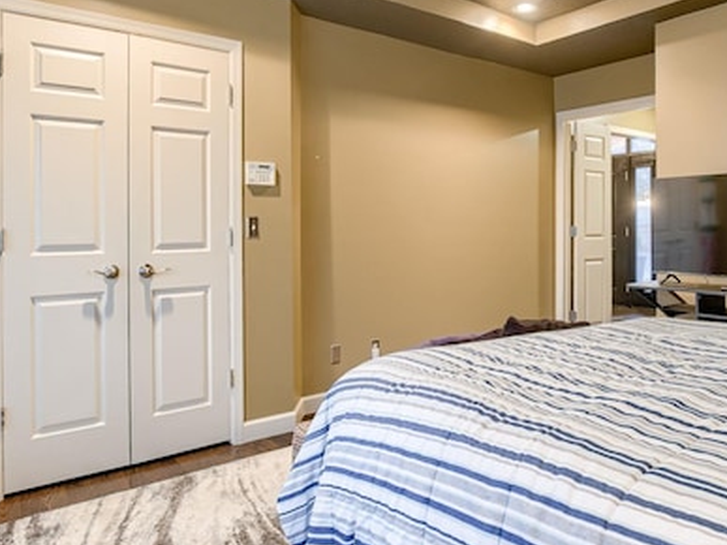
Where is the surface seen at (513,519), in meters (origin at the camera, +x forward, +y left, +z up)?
(0.89, -0.23, -0.38)

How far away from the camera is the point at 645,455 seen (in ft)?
2.92

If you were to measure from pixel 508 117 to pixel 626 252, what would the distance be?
140 inches

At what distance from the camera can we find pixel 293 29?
3.31 m

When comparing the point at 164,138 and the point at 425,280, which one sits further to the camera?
the point at 425,280

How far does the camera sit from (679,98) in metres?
3.55

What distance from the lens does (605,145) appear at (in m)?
5.26

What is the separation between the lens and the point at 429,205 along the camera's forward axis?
4.11 m

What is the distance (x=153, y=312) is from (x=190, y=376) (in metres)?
0.40

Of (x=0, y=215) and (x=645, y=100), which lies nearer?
(x=0, y=215)

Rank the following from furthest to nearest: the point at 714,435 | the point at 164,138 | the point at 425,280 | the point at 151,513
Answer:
the point at 425,280, the point at 164,138, the point at 151,513, the point at 714,435

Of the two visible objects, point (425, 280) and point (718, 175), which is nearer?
point (718, 175)

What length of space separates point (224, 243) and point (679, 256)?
8.85 feet

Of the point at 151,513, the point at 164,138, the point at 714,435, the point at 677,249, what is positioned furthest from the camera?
the point at 677,249

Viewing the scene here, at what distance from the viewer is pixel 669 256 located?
3418 mm

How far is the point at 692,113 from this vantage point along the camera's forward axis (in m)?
3.50

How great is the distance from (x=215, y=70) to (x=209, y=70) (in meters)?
0.03

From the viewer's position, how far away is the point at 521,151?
4.69 metres

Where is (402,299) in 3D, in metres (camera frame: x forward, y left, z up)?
(4.01, -0.28, -0.19)

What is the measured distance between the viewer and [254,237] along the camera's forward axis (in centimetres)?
314

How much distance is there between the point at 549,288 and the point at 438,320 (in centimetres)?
134

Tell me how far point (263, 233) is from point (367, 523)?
2.23 meters

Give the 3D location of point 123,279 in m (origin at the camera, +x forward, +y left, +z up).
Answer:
(2.74, 1.19, -0.03)
